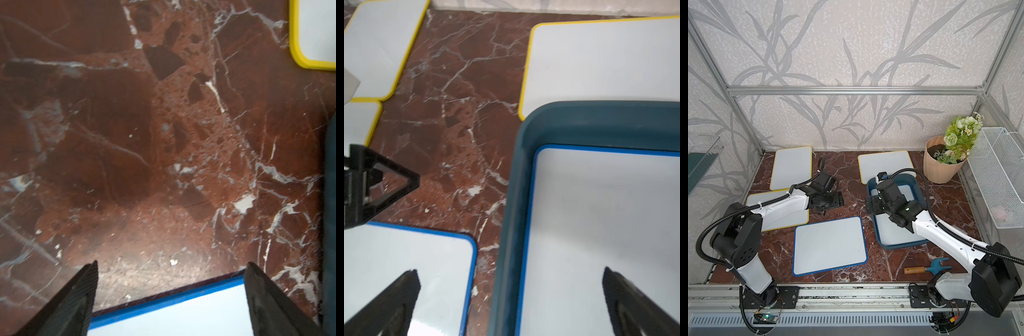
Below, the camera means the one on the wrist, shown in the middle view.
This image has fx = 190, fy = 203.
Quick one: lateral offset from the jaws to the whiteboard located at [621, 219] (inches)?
5.2 in to the right or so.
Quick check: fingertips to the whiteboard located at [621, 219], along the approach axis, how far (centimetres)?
11.7 cm ahead.
